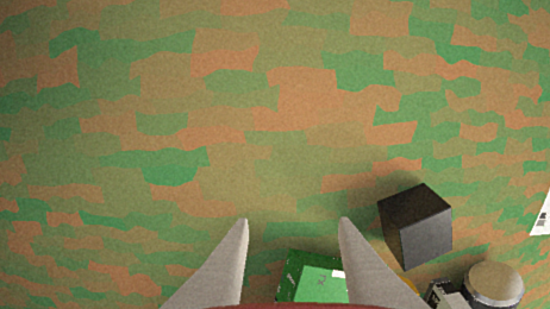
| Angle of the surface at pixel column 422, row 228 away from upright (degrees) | 89 |
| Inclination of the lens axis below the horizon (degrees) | 71 |
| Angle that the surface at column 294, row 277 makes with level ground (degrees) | 88 |
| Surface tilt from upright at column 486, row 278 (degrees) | 0 |
